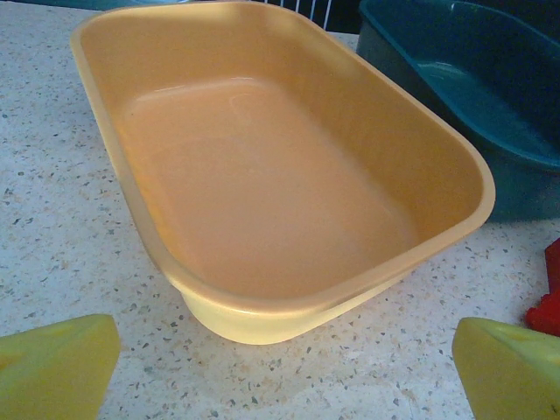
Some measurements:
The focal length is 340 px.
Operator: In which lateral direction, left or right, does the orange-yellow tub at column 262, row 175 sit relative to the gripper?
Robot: Looks like left.
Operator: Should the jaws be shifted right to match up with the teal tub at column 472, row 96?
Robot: Yes
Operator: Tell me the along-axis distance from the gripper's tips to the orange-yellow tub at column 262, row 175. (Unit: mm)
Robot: Close to 149 mm.
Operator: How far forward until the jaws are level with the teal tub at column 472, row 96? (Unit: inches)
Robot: Approximately 11.5 in.
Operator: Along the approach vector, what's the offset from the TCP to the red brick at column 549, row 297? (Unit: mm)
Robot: That'd be 75 mm.
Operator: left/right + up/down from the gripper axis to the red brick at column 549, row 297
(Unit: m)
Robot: The gripper should go 0.143 m to the right and 0.052 m down.
